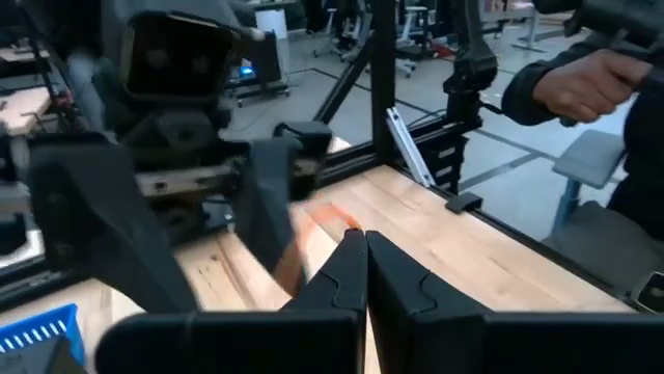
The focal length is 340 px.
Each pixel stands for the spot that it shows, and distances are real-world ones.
The spot at pixel (419, 181) from the spot at pixel (590, 281), distance? -> ~0.274 m.
The spot at pixel (529, 187) from the spot at pixel (559, 139), distance? -> ~0.798 m.
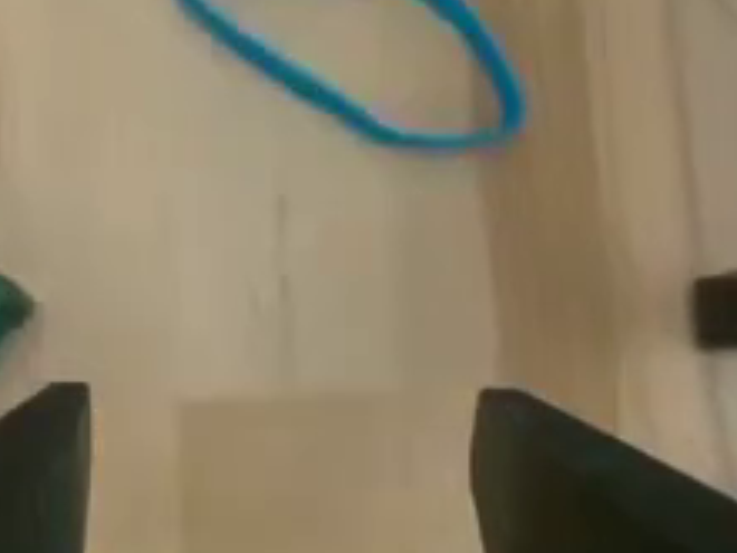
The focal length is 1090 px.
The spot at pixel (705, 41) from the spot at pixel (222, 219), distance? -> ~0.118 m.
The spot at pixel (249, 380) from the spot at pixel (407, 303), distance? -> ~0.036 m.
